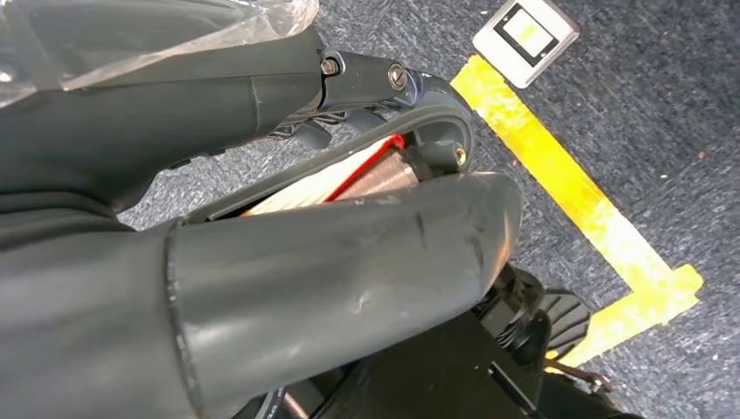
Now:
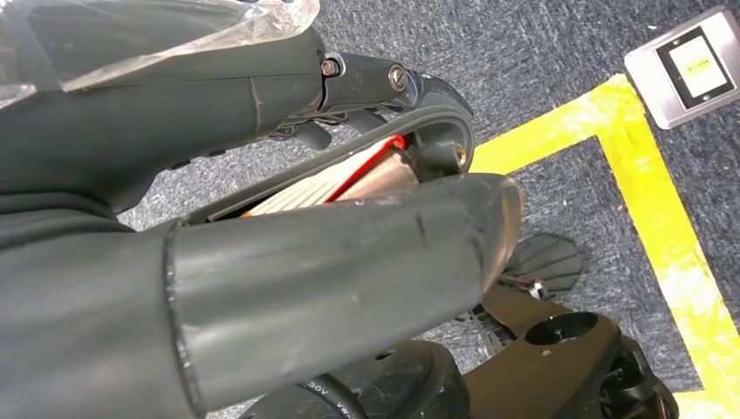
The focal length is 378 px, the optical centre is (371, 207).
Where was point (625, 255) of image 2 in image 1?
[533, 200]
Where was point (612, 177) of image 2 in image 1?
[499, 140]
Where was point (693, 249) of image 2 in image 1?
[580, 176]
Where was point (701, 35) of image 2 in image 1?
[520, 8]
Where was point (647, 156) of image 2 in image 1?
[519, 114]
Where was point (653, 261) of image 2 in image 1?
[556, 199]
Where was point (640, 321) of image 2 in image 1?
[566, 252]
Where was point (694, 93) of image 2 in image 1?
[533, 54]
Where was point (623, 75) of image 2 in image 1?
[477, 55]
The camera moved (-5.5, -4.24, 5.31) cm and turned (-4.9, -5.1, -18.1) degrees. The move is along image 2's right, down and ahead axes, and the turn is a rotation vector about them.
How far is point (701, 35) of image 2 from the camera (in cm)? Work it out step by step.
Same point in image 1: (520, 8)
Lens distortion: small
Without the rotation = (520, 8) rotated by (4.9, 5.1, 18.1) degrees = (634, 23)
Disparity in x = 634 − 701 = -67 px
Pixels from centre = 634 − 371 = 263 px
Depth = (focal length × move right − pixels from centre × move ahead) ÷ disparity = (378 × (-5.5) − 263 × 5.31) ÷ (-67) = (-2079 − 1396.53) ÷ (-67) = -3475.53 ÷ (-67) = 51.9 cm
